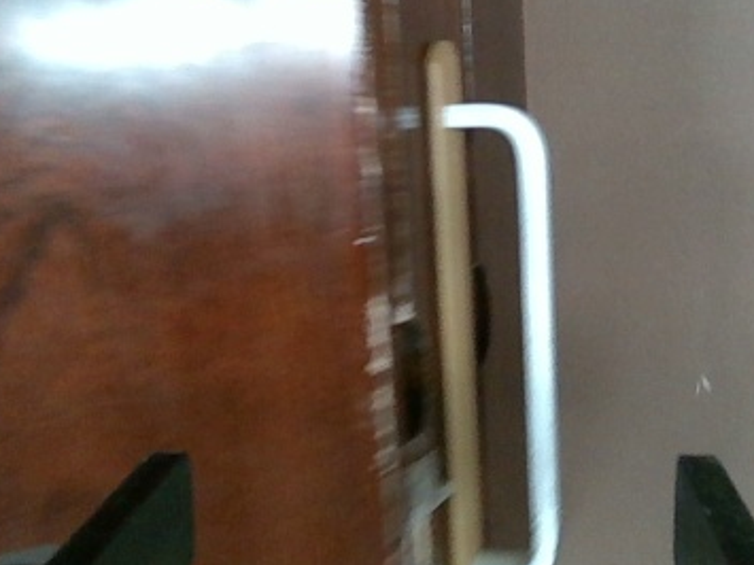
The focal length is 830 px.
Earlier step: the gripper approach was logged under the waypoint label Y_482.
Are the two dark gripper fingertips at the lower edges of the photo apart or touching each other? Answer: Apart
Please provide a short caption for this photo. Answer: Gripper approaching a pale bar on wooden furniture
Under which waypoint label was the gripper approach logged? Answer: The gripper approach was logged under the waypoint label Y_482.
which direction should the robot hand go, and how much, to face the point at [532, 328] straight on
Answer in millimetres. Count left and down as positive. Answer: (-25, -8)
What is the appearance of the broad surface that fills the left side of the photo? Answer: Glossy reddish-brown wood
